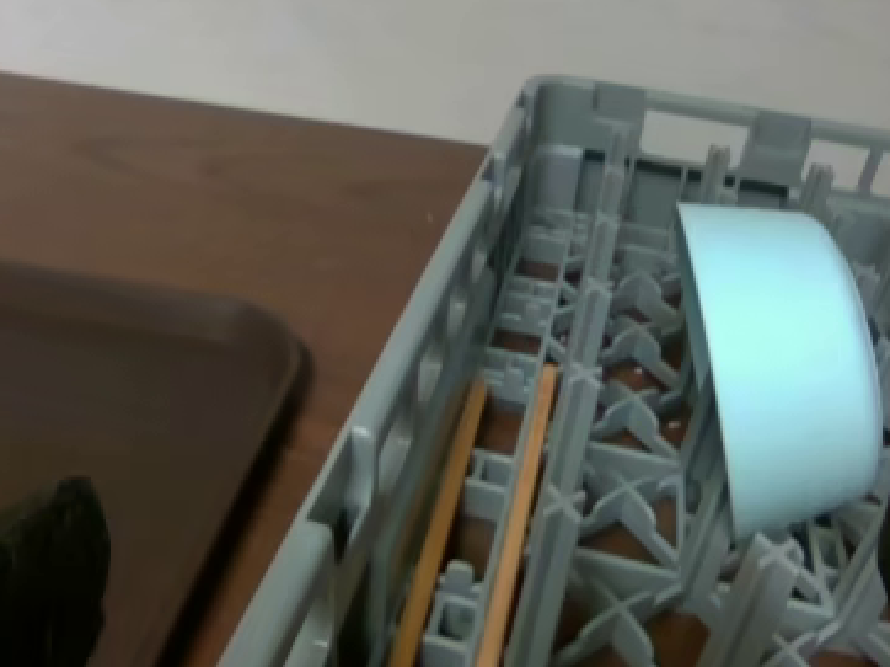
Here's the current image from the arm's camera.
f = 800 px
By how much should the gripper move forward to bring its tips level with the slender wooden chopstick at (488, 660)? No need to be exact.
9 centimetres
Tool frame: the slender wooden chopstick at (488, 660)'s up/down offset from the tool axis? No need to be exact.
14 centimetres down
